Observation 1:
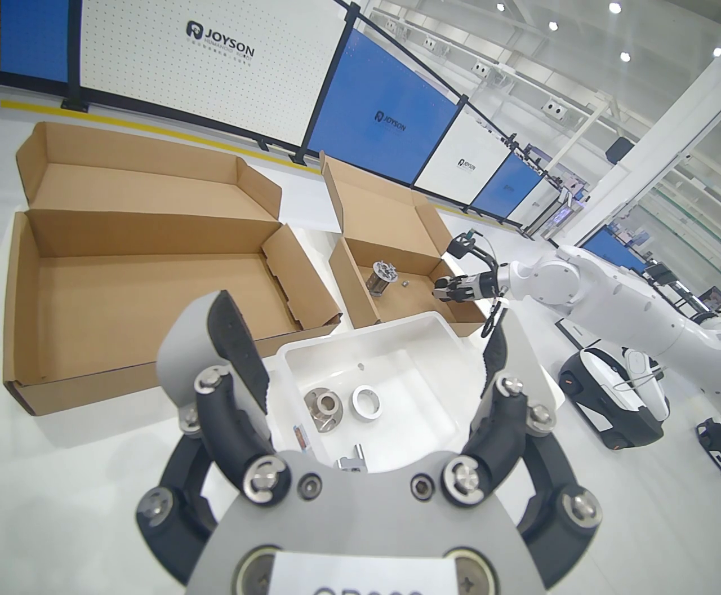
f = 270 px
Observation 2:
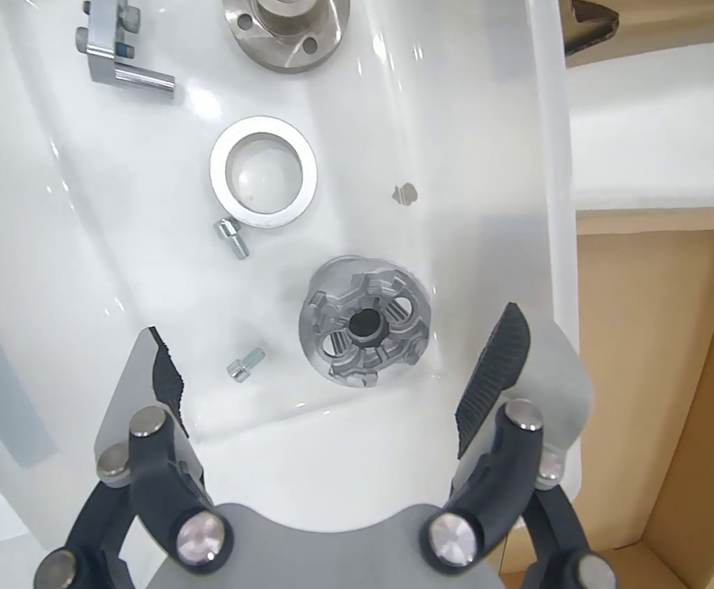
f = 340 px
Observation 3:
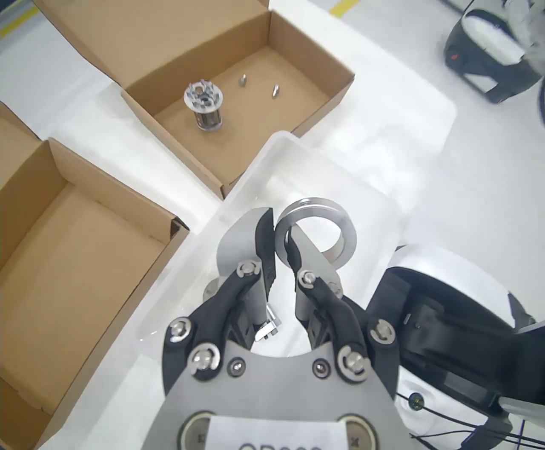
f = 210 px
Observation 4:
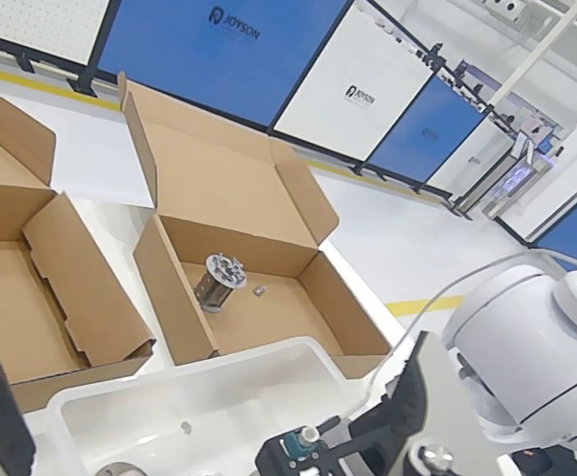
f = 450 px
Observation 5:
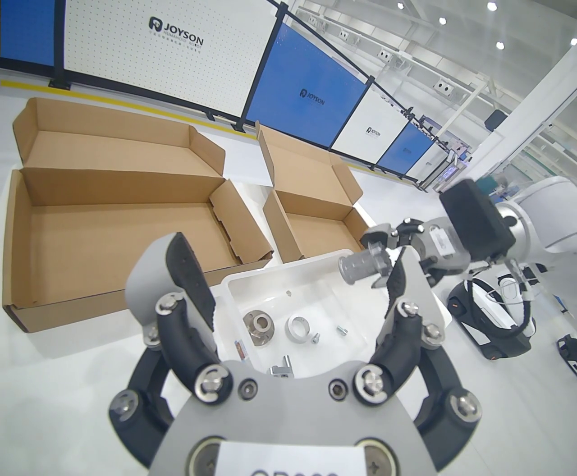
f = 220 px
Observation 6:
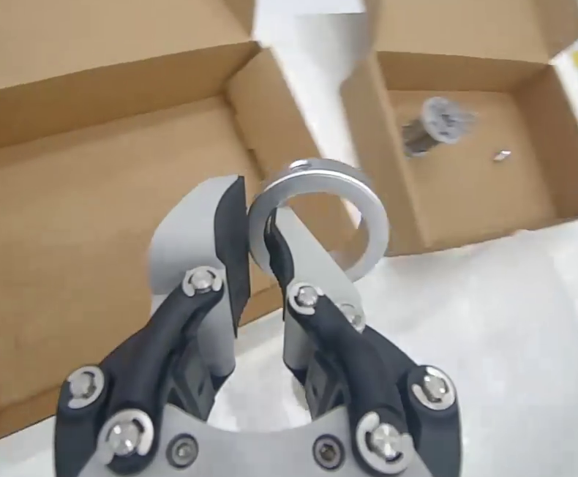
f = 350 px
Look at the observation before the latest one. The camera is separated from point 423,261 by 1 ft.
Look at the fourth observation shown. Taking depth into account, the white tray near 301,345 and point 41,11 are 6 ft apart.
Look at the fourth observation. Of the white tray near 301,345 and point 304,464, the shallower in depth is point 304,464.
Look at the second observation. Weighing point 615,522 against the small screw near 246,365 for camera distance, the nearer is the small screw near 246,365.
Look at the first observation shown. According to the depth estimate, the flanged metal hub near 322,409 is 1 ft from the camera.
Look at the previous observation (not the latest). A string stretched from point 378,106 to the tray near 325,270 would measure 8 ft.
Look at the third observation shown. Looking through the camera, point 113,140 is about 1 ft away.
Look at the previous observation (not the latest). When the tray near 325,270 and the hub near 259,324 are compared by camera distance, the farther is the tray.
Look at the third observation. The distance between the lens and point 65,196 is 1 ft.
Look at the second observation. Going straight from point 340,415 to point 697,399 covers 1 ft.
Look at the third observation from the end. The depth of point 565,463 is 6 ft.
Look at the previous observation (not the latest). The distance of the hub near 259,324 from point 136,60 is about 6 ft.
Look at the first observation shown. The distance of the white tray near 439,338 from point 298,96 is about 6 ft.
